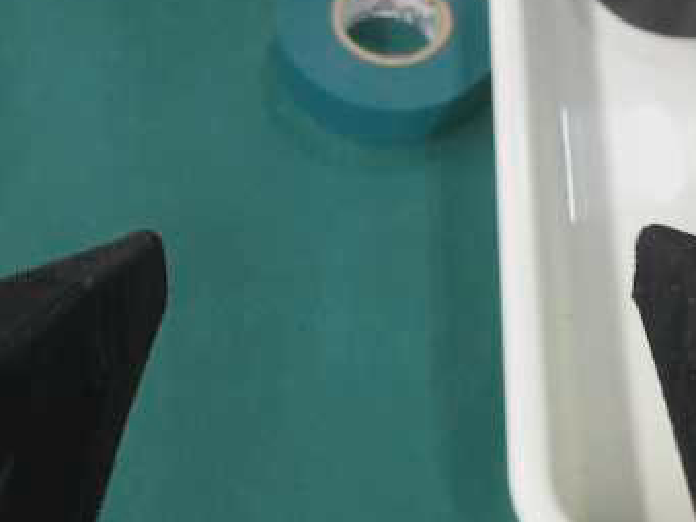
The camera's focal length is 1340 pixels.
- How far is the point at (189, 331) from where the picture was taken in m? Answer in JSON.
- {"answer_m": 0.364}
- What's the 3D distance the point at (200, 229) to the point at (407, 389) in m? Answer in JSON.
- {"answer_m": 0.075}
- I'd like to know which is nearer the camera: the point at (329, 280) or the point at (60, 270). Answer in JSON.
- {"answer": "point at (60, 270)"}
- What's the distance from my viewpoint to the point at (200, 229) in m? Answer in JSON.
- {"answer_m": 0.381}
- Are the camera and the point at (508, 492) separated by more than 0.1 meters? Answer in JSON.
- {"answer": true}
- Please verify whether the lens is less than 0.3 meters from the point at (407, 389). Answer in JSON.
- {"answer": false}
